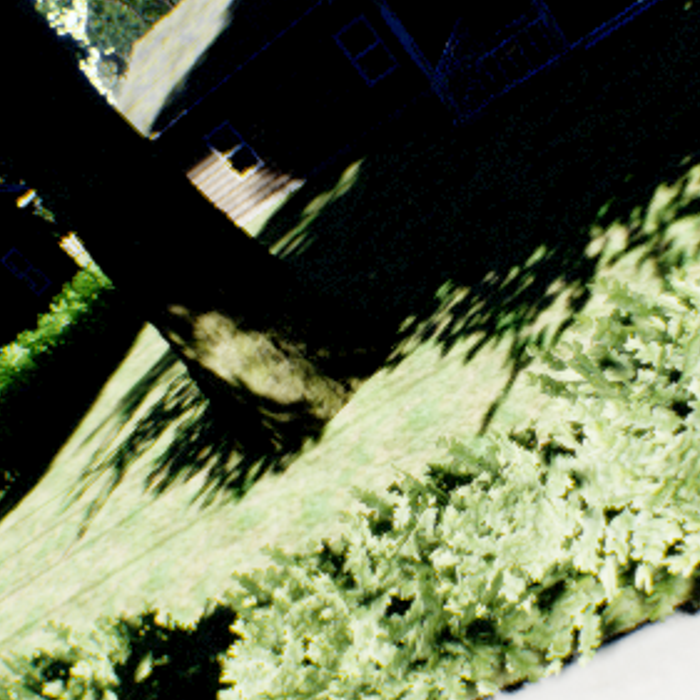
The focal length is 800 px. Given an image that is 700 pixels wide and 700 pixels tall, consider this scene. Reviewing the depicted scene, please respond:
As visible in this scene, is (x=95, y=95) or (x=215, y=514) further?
(x=215, y=514)

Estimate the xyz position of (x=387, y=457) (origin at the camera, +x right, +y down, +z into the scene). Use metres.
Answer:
(0.44, 1.15, 8.49)

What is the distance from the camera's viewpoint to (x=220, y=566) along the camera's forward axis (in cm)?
922

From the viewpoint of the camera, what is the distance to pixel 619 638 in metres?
4.69

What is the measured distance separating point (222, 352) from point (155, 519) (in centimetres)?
322

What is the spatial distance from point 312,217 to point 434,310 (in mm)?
9557

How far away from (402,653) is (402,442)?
3.64m

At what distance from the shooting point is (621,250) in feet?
27.3

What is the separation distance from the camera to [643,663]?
4.44 metres

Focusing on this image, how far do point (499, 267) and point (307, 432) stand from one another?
3214mm

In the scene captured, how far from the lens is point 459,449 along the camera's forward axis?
563cm

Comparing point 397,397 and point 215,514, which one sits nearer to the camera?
point 397,397

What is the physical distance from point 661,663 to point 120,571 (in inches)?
327

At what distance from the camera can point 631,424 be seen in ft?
14.5

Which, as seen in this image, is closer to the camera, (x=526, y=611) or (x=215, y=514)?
(x=526, y=611)

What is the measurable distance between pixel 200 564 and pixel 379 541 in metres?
4.27

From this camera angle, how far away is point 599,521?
15.3 feet

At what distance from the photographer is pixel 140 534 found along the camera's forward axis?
11.6m

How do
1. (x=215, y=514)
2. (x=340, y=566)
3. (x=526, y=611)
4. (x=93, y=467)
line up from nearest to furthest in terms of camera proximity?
(x=526, y=611) → (x=340, y=566) → (x=215, y=514) → (x=93, y=467)

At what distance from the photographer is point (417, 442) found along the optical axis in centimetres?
829

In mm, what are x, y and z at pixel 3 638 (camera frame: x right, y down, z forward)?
(-4861, 4158, 12147)

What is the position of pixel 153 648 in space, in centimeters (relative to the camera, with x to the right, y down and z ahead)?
(-156, 245, 675)

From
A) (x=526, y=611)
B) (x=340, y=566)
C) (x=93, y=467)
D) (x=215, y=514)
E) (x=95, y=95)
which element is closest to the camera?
(x=526, y=611)
